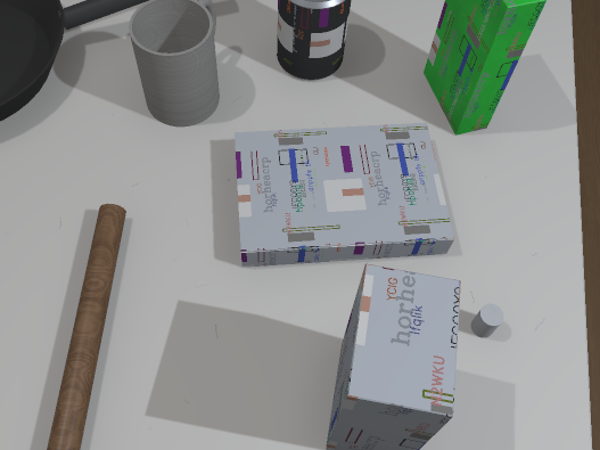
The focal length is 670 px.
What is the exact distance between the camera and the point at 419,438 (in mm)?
451

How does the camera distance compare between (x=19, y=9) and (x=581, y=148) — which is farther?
(x=581, y=148)

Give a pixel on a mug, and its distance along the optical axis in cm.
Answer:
[182, 74], 62.0 cm

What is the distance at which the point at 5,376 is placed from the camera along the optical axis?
556 millimetres

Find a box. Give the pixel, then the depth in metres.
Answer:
[395, 365], 0.406 metres

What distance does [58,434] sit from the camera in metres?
0.51

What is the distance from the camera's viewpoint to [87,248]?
24.24 inches

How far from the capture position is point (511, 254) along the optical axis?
0.63 m

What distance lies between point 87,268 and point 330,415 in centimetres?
24.6

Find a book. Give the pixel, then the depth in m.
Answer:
(339, 195), 0.620 m

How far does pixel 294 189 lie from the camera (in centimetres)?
62.1

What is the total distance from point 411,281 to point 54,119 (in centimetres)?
43.9

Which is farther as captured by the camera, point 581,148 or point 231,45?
point 581,148

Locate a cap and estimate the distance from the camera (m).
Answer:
[486,320], 0.567 m

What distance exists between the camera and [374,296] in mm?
427

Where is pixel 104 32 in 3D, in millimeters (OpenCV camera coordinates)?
(-223, -219, 748)

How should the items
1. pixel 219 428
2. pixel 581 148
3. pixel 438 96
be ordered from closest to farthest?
pixel 219 428, pixel 438 96, pixel 581 148

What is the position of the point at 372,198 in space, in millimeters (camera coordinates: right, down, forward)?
(68, -24, 620)

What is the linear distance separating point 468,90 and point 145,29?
32.1cm

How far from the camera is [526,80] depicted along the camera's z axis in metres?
0.74

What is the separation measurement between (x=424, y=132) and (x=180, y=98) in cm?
24.3
